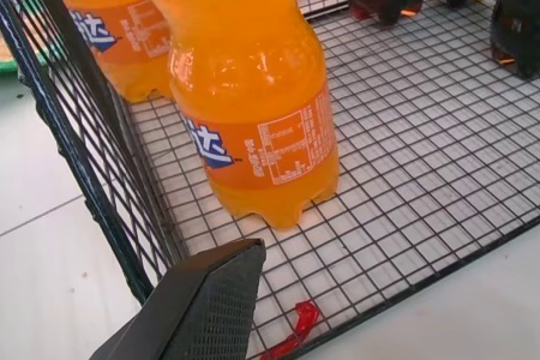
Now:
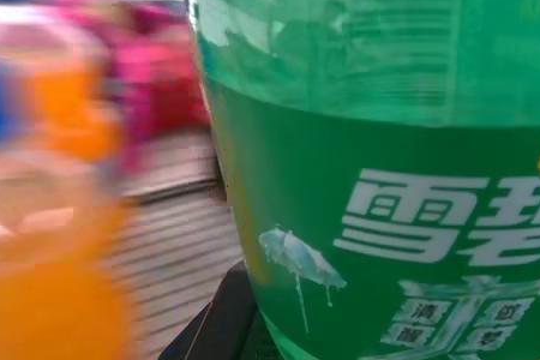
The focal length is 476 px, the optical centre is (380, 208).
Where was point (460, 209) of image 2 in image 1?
out of view
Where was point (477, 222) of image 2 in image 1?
out of view
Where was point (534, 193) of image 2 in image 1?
out of view
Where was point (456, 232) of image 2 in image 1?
out of view
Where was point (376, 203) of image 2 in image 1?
out of view
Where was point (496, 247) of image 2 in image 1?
out of view
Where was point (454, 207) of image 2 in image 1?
out of view
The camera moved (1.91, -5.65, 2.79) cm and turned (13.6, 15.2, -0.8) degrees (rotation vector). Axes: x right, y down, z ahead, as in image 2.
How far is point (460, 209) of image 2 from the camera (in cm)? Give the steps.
Match in image 1: out of view, so can't triangulate
Estimated depth ≈ 5.0 cm
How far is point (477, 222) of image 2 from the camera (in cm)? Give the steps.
Match in image 1: out of view, so can't triangulate
Estimated depth ≈ 5.0 cm
